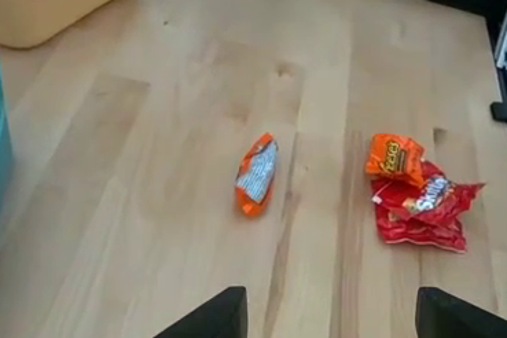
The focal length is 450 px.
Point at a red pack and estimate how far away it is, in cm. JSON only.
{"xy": [397, 231], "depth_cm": 37.8}
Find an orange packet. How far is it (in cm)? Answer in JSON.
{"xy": [395, 151], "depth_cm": 41.1}
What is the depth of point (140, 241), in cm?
33.2
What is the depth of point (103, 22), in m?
0.450
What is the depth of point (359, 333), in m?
0.330
